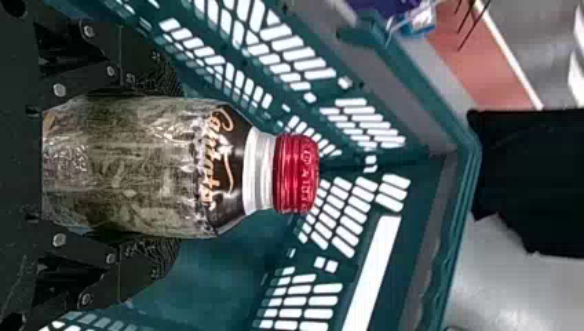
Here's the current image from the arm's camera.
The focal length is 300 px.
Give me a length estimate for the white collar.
0.040 m
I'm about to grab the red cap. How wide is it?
0.023 m
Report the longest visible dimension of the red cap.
0.040 m
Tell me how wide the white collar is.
0.014 m
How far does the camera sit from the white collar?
0.147 m
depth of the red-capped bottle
0.140 m
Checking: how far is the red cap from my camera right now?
0.147 m
